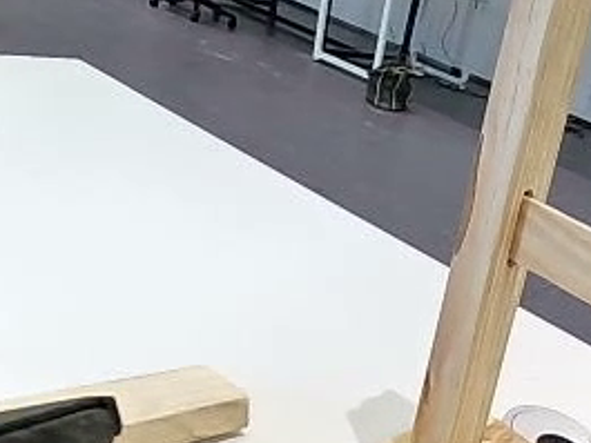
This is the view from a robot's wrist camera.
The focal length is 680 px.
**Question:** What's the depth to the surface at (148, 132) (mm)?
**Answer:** 691mm

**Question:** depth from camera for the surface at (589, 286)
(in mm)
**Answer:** 235mm

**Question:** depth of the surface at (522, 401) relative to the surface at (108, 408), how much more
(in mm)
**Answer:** 280mm

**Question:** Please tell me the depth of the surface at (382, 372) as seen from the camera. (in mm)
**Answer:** 378mm

